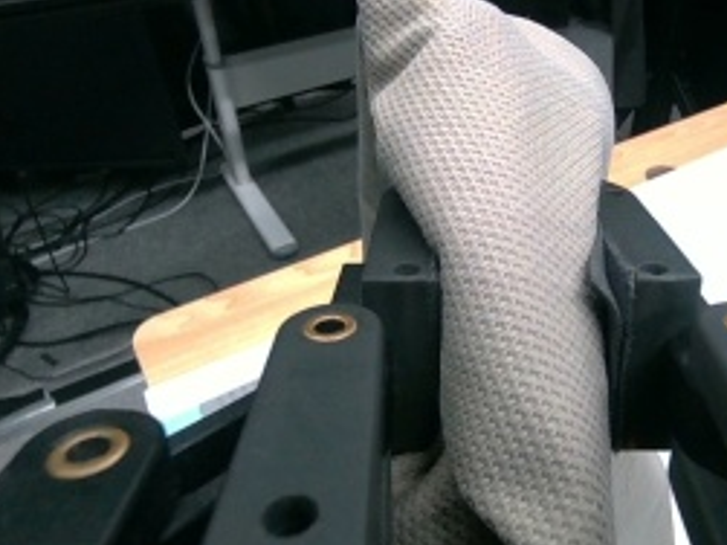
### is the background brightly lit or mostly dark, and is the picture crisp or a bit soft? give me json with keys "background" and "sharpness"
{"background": "mostly dark", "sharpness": "a bit soft"}

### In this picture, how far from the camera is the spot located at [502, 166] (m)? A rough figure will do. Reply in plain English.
Looks like 0.1 meters.

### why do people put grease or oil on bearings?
it cuts down friction and wear so the parts turn smoothly and last longer.

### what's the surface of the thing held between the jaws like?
it has a woven, mesh-like texture with small repeating bumps.

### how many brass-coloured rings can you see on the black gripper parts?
there are two brass-coloured rings.

